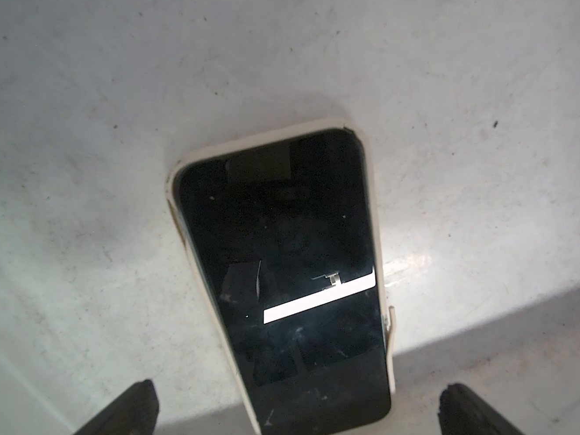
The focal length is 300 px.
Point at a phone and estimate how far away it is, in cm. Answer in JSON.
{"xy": [272, 204], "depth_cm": 12.0}
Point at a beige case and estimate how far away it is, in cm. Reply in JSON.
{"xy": [281, 134], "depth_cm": 11.4}
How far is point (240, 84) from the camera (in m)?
0.107
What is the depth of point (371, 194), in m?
0.125
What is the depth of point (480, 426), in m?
0.078
